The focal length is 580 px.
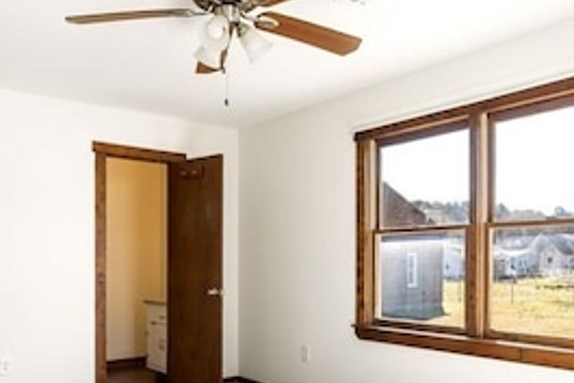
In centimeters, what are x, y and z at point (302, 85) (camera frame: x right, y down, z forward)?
(10, -73, 436)

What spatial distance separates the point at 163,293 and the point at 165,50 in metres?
3.52

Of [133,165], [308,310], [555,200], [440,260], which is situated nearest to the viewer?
[555,200]

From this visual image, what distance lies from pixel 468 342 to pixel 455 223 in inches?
30.5

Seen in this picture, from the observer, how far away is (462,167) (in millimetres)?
3864

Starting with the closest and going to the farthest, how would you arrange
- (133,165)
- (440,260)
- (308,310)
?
(440,260) < (308,310) < (133,165)

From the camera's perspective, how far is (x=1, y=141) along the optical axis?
4.33 meters

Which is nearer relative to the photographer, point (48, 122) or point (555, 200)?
point (555, 200)

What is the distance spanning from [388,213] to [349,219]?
12.2 inches

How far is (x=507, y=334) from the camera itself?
346 centimetres

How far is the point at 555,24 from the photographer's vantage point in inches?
132

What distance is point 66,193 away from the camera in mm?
4585

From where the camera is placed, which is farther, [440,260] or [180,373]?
[180,373]

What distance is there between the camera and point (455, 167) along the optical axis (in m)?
3.91

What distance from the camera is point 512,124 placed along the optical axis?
3608 mm

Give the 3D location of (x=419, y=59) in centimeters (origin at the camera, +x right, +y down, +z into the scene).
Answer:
(83, -81, 388)

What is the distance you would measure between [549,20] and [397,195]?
1490 millimetres

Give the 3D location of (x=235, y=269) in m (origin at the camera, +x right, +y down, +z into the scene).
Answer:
(-0.50, 0.78, 5.52)

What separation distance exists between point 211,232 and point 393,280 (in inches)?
61.2

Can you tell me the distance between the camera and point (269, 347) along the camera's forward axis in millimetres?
5114

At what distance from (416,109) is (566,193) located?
117cm

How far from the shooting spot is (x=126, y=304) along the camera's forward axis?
638 centimetres

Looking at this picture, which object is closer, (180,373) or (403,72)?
(403,72)
